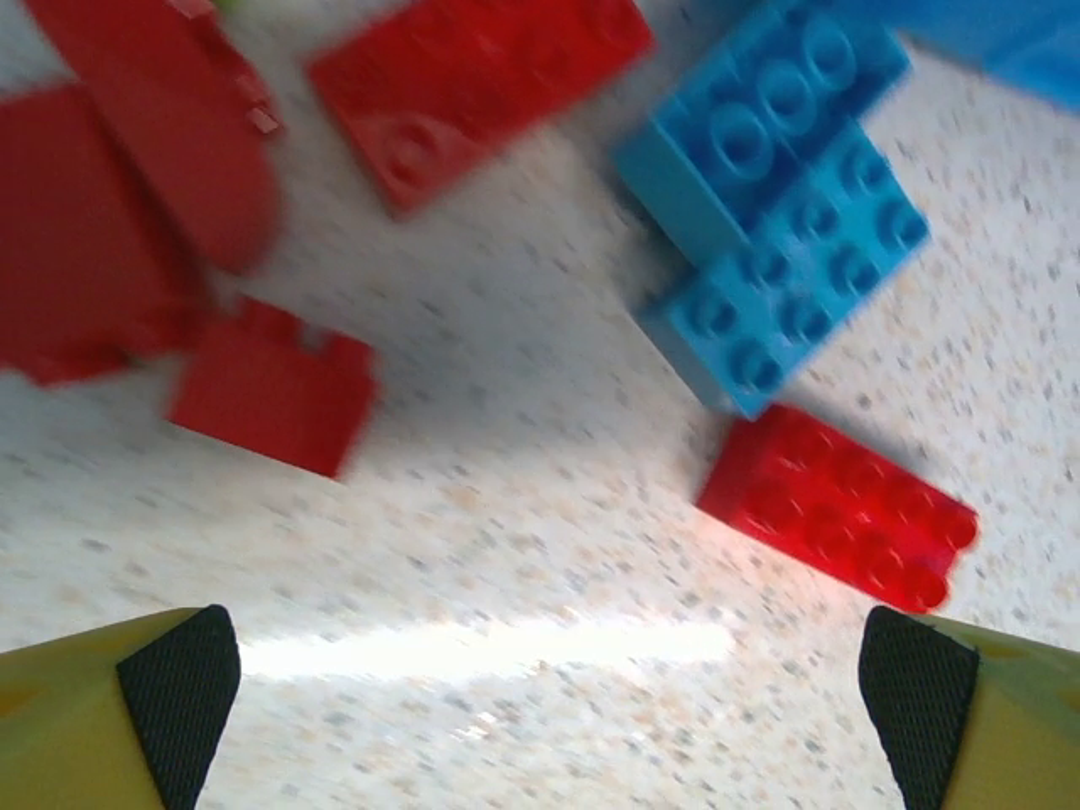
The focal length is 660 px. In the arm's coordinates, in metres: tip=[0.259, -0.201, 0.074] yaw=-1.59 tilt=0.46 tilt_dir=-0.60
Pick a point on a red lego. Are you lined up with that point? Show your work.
Red lego: at (793, 481)
Going straight down, the gripper lands at: (477, 526)
Offset right in the picture: about 0.070 m
Offset up in the picture: about 0.011 m
Picture right, in the arm's axes = (cos(yaw), sin(yaw)) = (cos(-1.59), sin(-1.59)) = (-0.019, -1.000)
Picture up, in the arm's axes = (-sin(yaw), cos(yaw)) = (1.000, -0.019)
Move = offset right * picture right + offset up * picture up = 0.070 * (-0.019, -1.000) + 0.011 * (1.000, -0.019) = (0.010, -0.070) m
Target = tip + move = (0.259, -0.201) + (0.010, -0.070) = (0.269, -0.271) m
Length of the move = sqrt(0.010^2 + (-0.070)^2) = 0.071 m
Lined up (within 0.02 m)? 0.071 >= 0.02, so no
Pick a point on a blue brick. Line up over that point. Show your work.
Blue brick: at (736, 329)
Going straight down, the gripper lands at: (477, 526)
Offset right in the picture: about 0.052 m
Offset up in the picture: about 0.046 m
Picture right, in the arm's axes = (cos(yaw), sin(yaw)) = (cos(-1.59), sin(-1.59)) = (-0.019, -1.000)
Picture up, in the arm's axes = (-sin(yaw), cos(yaw)) = (1.000, -0.019)
Move = offset right * picture right + offset up * picture up = 0.052 * (-0.019, -1.000) + 0.046 * (1.000, -0.019) = (0.045, -0.053) m
Target = tip + move = (0.259, -0.201) + (0.045, -0.053) = (0.304, -0.254) m
Length of the move = sqrt(0.045^2 + (-0.053)^2) = 0.070 m
Lined up before moving (within 0.02 m)? 0.070 >= 0.02, so no
